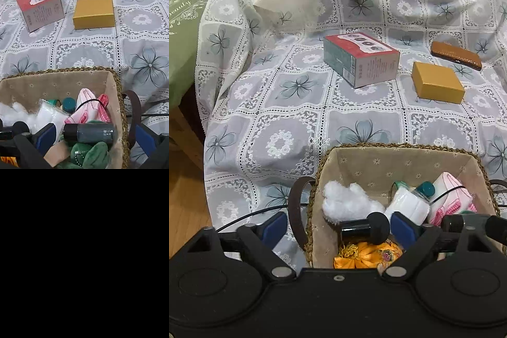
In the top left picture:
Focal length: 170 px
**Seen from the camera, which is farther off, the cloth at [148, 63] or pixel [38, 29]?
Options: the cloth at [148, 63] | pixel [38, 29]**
pixel [38, 29]

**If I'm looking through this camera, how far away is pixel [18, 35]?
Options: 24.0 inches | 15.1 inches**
15.1 inches

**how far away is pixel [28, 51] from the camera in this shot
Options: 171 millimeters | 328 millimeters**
328 millimeters

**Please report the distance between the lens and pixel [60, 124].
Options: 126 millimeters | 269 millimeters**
269 millimeters

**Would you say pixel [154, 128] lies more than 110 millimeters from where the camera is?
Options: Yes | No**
Yes

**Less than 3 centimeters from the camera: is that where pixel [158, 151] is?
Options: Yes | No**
No

